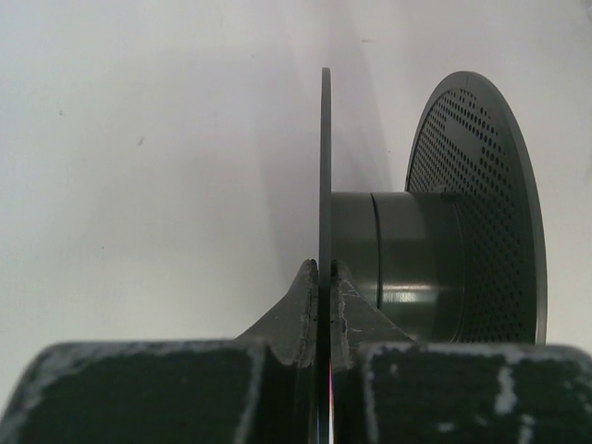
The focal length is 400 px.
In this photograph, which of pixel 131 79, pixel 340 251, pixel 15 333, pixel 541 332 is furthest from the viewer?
pixel 131 79

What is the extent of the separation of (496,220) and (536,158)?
25.5 cm

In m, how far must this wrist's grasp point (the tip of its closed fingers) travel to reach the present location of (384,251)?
0.03

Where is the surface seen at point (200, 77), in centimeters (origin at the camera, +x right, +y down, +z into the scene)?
(-8.4, -12.8, 36.0)

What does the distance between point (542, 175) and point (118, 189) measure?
0.36 metres

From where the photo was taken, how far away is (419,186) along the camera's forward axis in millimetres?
213

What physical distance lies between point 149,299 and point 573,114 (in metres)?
0.41

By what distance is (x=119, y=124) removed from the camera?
347 mm

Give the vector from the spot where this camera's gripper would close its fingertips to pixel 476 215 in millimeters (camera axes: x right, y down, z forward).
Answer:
(59, -21, 0)

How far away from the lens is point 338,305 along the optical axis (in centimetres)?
9.9

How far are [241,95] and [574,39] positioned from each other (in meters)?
0.33

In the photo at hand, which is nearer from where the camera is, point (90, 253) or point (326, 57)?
point (90, 253)

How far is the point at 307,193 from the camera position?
1.082 ft

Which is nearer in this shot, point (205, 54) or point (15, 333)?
point (15, 333)

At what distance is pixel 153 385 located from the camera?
0.03m

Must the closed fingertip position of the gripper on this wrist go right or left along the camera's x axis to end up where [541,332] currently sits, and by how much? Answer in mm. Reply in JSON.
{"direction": "right", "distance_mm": 61}

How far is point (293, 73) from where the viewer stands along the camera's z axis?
361 millimetres

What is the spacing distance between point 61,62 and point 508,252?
0.39 m

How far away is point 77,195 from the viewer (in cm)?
33.1

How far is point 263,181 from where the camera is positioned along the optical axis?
0.33 meters

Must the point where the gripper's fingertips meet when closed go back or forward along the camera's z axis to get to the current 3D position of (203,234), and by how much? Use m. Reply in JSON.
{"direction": "forward", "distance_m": 0.173}

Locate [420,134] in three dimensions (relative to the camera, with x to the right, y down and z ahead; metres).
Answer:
(0.069, -0.048, 0.214)

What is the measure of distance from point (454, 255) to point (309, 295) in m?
0.08

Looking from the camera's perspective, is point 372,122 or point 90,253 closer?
point 90,253

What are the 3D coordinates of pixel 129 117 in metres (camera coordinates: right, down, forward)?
(-0.140, -0.089, 0.349)

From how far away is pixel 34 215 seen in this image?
1.072 ft

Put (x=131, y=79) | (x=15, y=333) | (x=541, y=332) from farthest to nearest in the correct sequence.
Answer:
(x=131, y=79), (x=15, y=333), (x=541, y=332)
